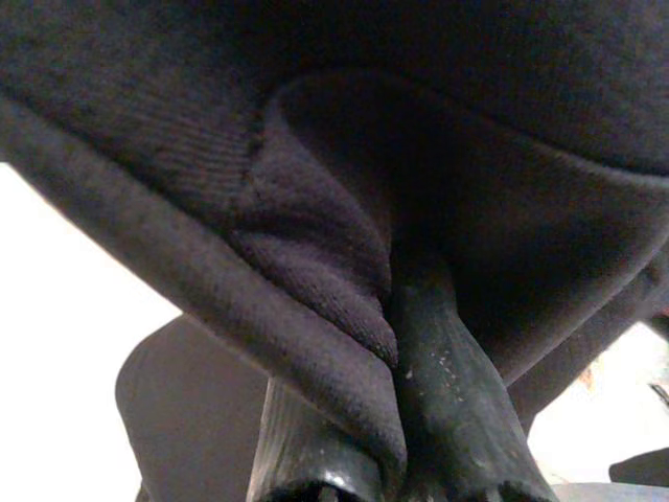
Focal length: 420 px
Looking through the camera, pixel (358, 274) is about 6.5 centimeters away.
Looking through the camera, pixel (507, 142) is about 6.3 centimeters away.
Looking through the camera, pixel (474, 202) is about 7.5 centimeters away.
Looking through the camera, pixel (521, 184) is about 6.8 centimeters away.
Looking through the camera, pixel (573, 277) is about 7.9 centimeters away.
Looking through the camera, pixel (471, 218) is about 7.8 centimeters away.
